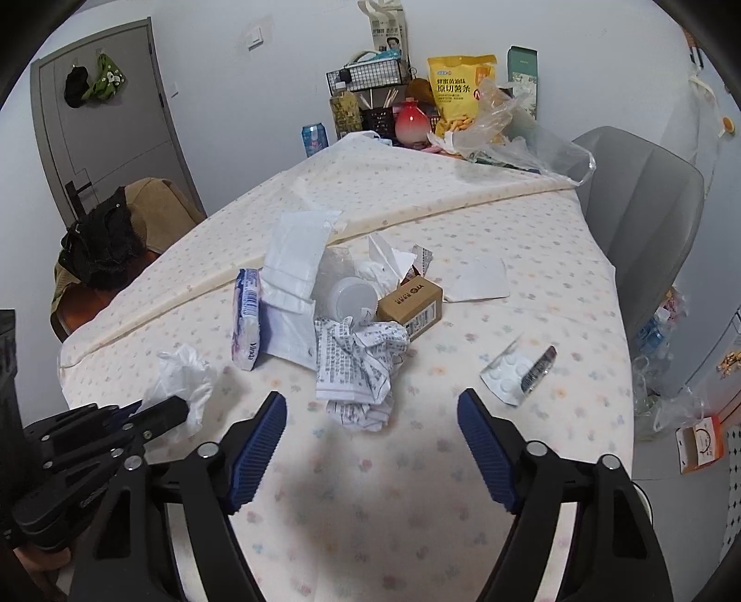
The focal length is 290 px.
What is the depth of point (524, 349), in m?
0.191
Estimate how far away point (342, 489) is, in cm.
14.3
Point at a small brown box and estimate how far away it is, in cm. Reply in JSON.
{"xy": [415, 304], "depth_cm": 19.7}
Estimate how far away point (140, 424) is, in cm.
11.4
